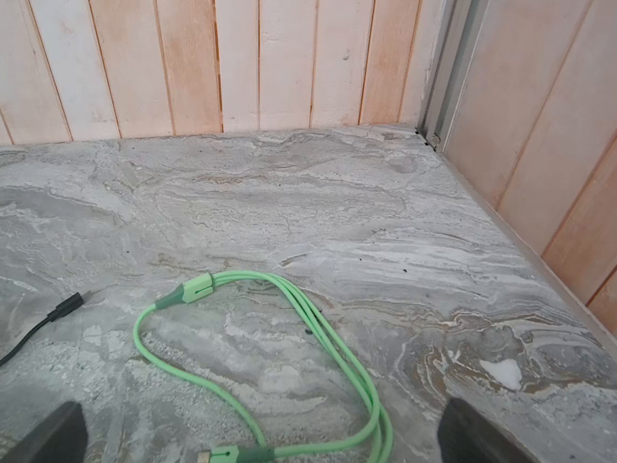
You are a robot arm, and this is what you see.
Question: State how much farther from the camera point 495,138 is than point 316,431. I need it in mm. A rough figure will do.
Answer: 234

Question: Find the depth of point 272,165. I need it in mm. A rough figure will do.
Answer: 388

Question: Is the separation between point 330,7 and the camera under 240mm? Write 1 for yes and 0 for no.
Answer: 0

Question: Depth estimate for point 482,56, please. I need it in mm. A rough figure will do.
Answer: 437

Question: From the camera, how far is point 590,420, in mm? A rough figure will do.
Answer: 221

